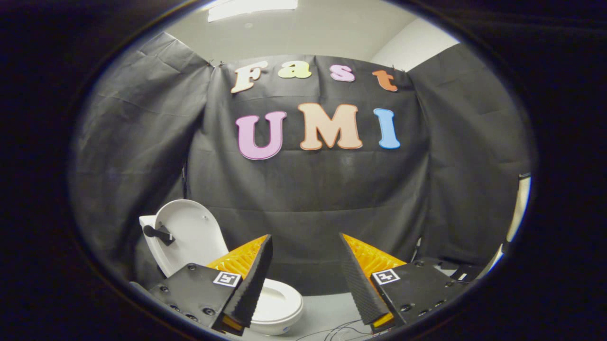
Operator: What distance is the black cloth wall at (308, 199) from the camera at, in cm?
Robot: 79 cm, roughly.
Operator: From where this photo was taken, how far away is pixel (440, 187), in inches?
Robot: The camera is 28 in from pixel (440, 187).
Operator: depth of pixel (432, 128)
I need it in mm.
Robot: Estimated at 788 mm.
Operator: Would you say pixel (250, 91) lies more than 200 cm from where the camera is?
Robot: No
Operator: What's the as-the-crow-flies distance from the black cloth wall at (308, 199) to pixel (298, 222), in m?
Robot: 0.15 m
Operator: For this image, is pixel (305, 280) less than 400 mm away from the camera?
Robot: No
